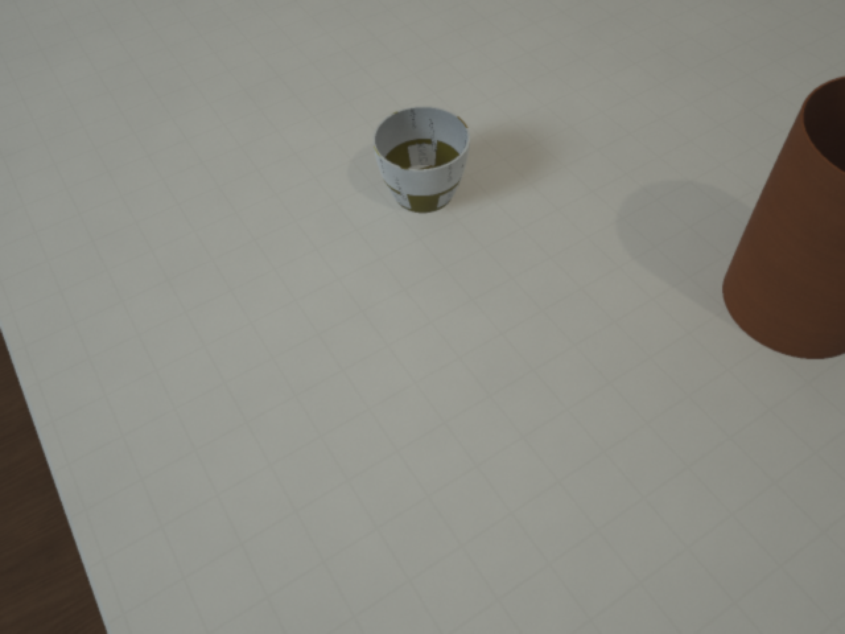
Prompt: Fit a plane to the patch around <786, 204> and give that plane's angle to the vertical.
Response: 0 deg

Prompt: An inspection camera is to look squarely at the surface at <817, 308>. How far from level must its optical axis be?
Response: 1 deg

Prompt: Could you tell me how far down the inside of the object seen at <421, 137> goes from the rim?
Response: 3.4 cm

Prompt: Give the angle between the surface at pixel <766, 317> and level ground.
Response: 88 deg

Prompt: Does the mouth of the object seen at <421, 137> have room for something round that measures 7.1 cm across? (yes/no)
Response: No

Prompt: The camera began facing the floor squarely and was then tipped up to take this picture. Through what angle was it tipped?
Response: 36 deg

